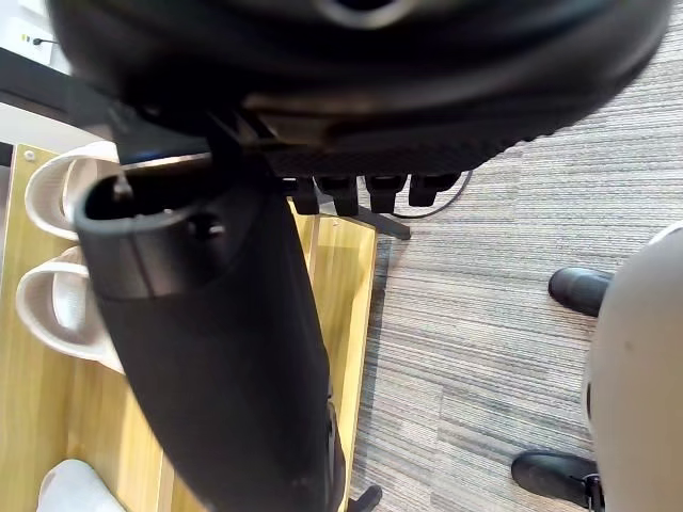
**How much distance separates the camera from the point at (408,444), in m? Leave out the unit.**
0.630

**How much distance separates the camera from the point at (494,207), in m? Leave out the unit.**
0.578

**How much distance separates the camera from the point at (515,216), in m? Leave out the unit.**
0.559

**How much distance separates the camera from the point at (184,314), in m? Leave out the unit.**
0.050

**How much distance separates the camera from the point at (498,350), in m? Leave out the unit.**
0.557

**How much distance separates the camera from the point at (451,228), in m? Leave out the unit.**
0.615

